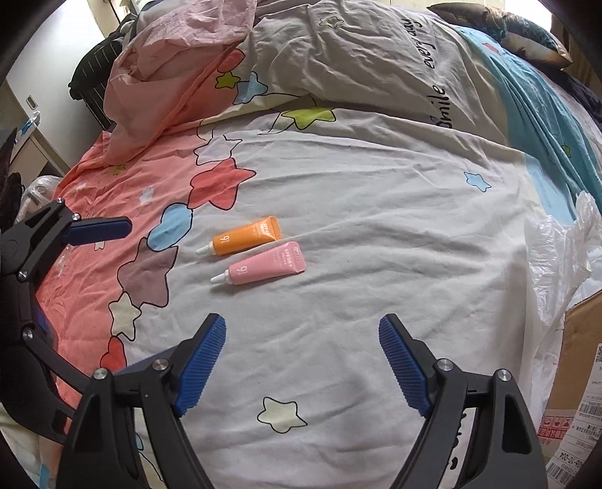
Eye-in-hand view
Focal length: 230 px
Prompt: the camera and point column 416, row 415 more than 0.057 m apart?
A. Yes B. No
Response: A

